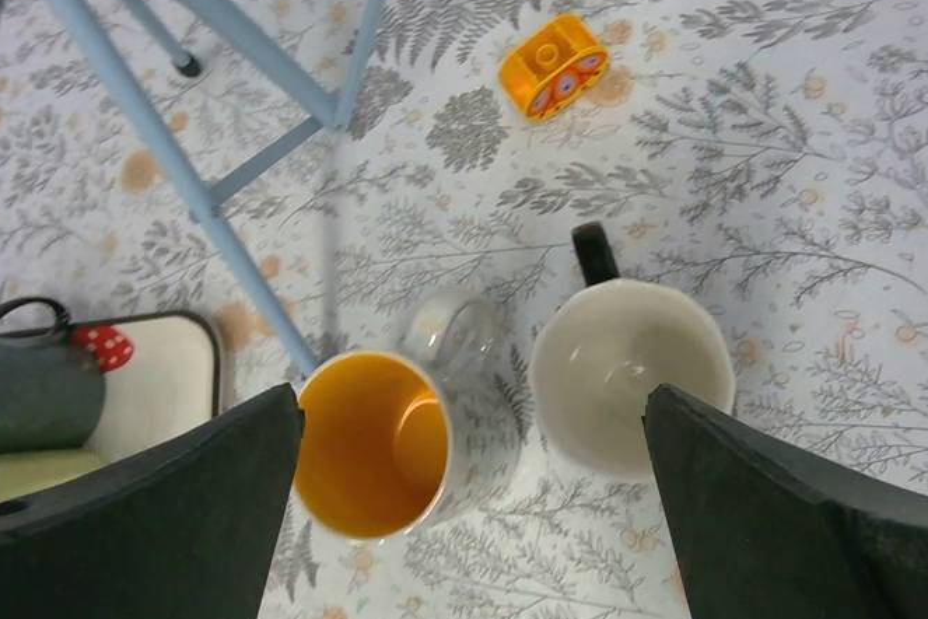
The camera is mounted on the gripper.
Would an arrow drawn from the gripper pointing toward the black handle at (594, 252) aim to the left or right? right
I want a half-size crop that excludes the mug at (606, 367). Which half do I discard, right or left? right
